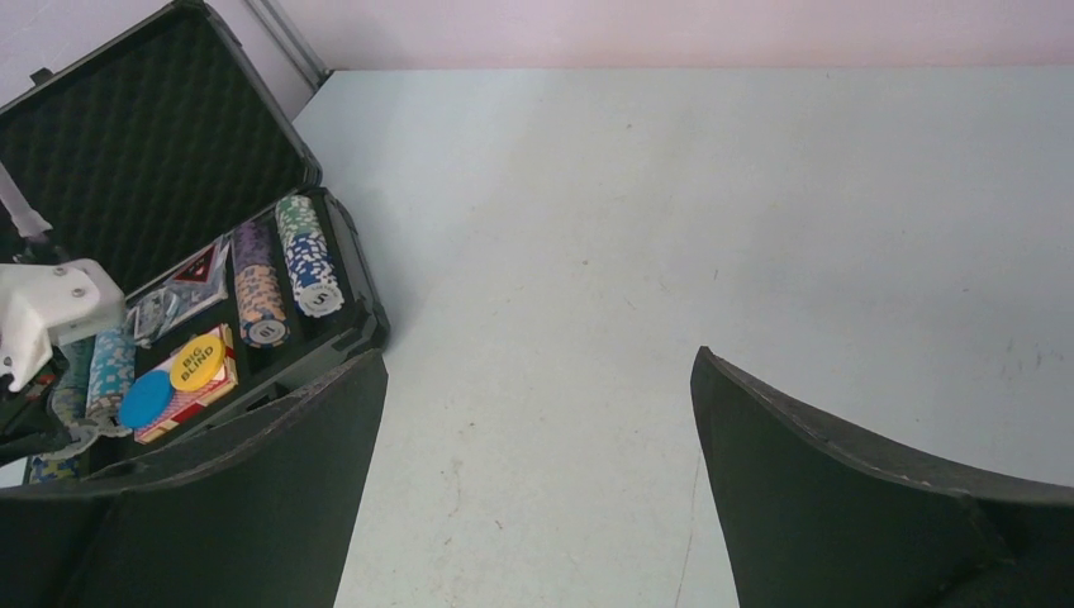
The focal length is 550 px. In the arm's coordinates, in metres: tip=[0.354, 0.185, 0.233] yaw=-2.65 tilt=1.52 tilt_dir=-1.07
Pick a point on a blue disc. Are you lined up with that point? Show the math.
Blue disc: at (147, 398)
Spot straight below the gripper: (667, 542)
Gap right in the image ≈ -0.396 m
Gap up in the image ≈ 0.126 m
Image right, in the arm's axes = (cos(yaw), sin(yaw)) = (cos(-2.65), sin(-2.65)) = (-0.882, -0.472)
Image up, in the arm's axes = (-sin(yaw), cos(yaw)) = (0.472, -0.882)
Move = gap right × image right + gap up × image up = -0.396 × (-0.882, -0.472) + 0.126 × (0.472, -0.882) = (0.409, 0.076) m
Goal = tip + move = (0.354, 0.185) + (0.409, 0.076) = (0.763, 0.261) m
Distance to move = √(0.409² + 0.076²) = 0.416 m
Lined up (within 0.02 m)? 0.416 ≥ 0.02, so no
